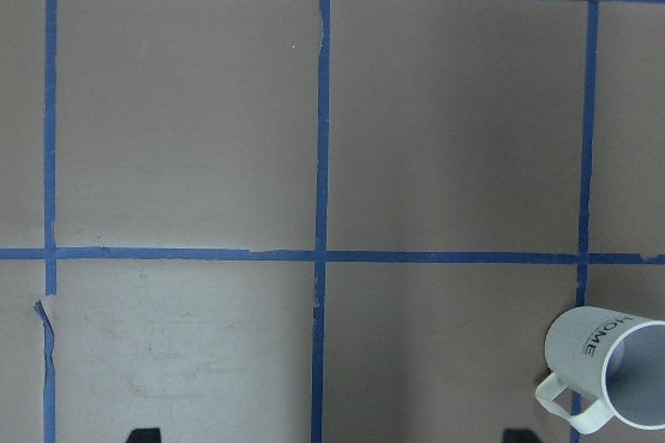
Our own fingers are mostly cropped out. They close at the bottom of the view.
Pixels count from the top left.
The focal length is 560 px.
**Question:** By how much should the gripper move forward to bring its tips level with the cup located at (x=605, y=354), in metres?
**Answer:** 0.254 m

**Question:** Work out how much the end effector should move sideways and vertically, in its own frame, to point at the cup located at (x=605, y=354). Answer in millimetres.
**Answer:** Right by 227 mm, then down by 56 mm

